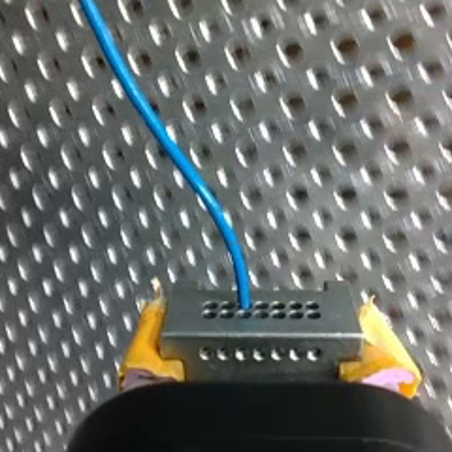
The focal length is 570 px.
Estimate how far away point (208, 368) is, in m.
0.12
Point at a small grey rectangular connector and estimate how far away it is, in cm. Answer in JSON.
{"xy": [287, 339], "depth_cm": 12.1}
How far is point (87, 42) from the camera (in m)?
0.23
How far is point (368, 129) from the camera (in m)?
0.22
